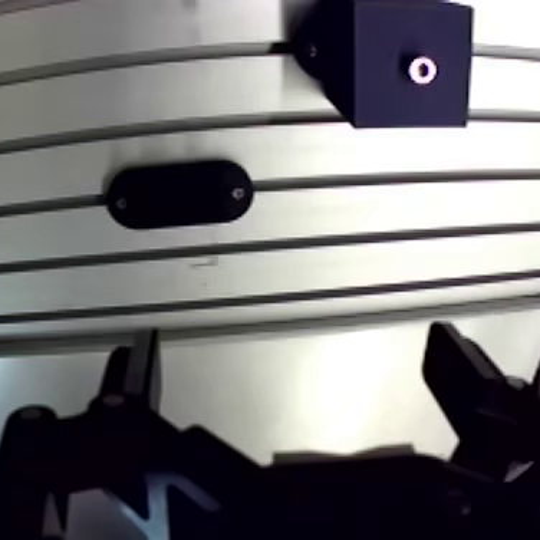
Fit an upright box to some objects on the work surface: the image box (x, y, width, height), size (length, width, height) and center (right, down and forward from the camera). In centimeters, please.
1. black oval plate: [105, 161, 149, 69], [10.2, 4.1, 1.6], [-6.3, -5.4, 38.2] cm

